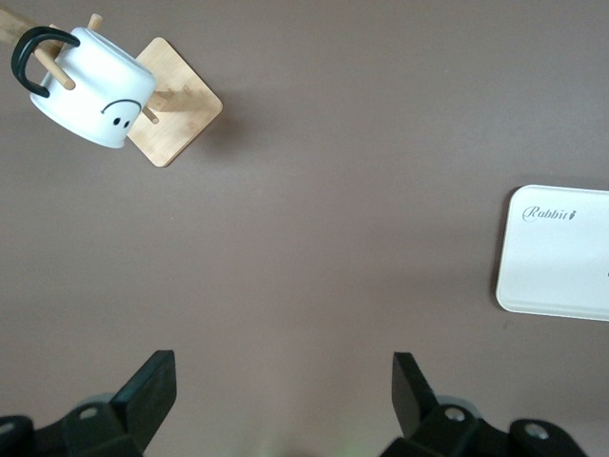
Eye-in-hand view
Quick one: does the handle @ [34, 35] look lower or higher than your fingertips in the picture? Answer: The handle @ [34, 35] is higher in the picture.
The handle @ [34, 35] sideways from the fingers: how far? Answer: Just about 23.0 cm left.
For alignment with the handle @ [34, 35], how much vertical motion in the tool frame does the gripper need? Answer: Offset is 22.0 cm up.
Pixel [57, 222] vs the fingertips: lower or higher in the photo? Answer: Pixel [57, 222] is higher in the photo.
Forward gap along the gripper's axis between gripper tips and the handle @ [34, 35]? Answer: 17.7 cm or so.
